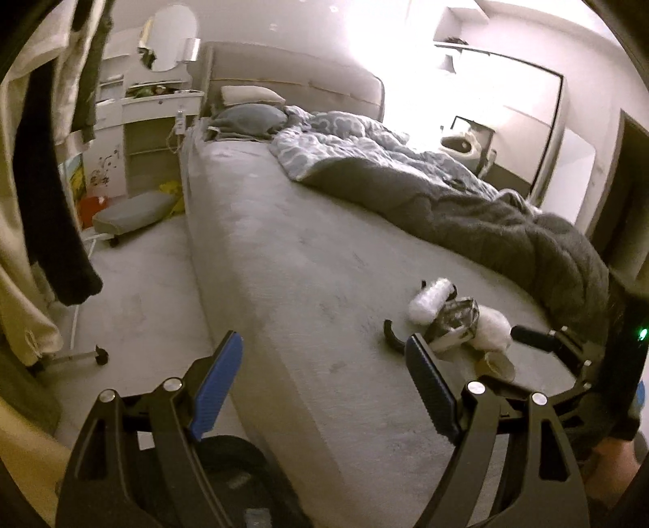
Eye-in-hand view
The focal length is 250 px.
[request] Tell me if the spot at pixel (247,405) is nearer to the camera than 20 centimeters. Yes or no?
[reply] no
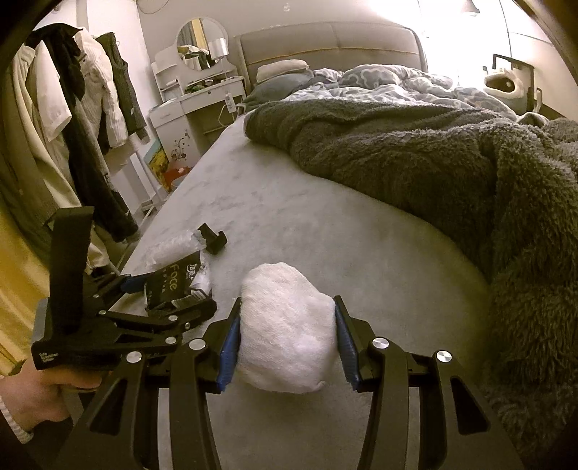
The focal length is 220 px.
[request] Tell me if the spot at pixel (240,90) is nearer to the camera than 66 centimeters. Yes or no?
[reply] no
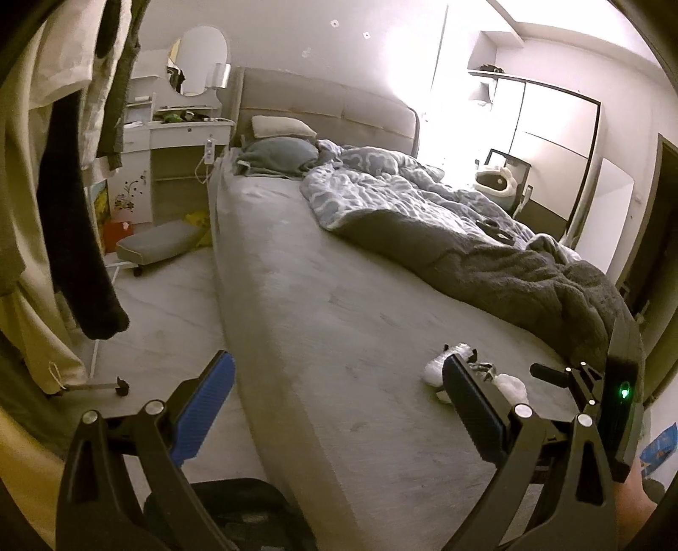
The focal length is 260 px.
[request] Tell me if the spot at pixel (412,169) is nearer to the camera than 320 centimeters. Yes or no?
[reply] yes
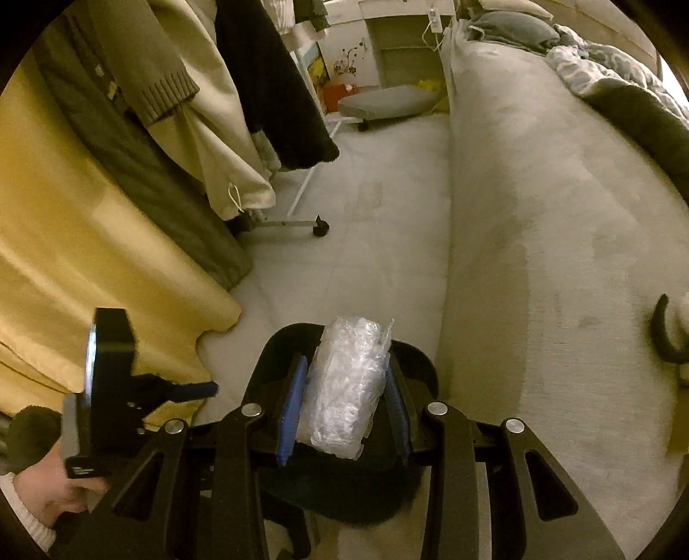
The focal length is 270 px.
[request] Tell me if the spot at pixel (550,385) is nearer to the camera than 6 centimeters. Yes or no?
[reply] no
